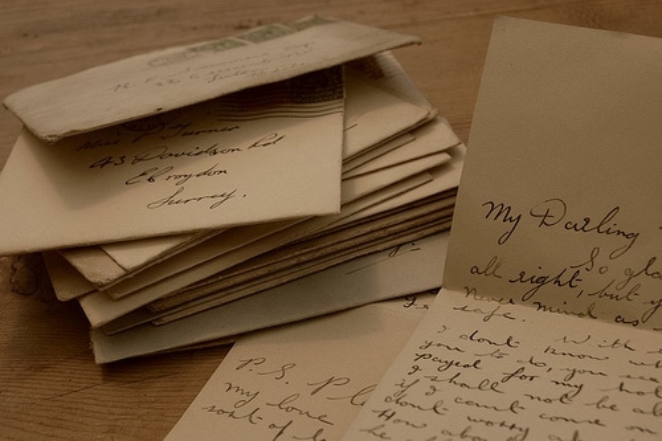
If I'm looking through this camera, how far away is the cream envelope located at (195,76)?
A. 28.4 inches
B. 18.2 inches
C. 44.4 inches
B
